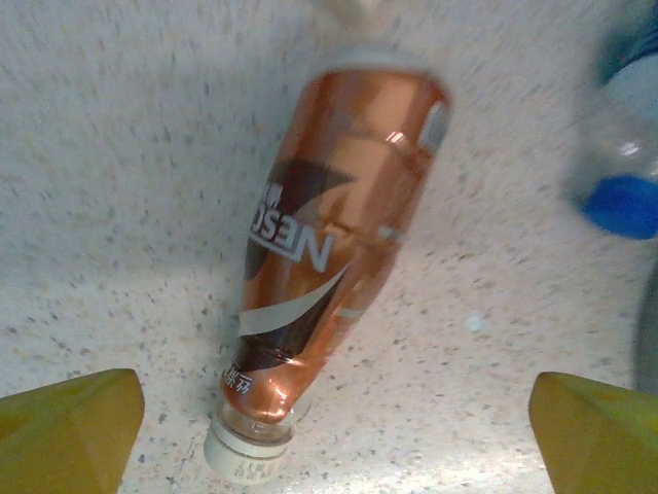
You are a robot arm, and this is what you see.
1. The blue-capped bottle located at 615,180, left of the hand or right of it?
right
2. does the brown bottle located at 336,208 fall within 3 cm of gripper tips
no
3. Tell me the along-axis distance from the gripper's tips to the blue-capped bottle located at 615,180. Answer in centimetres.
around 11 cm
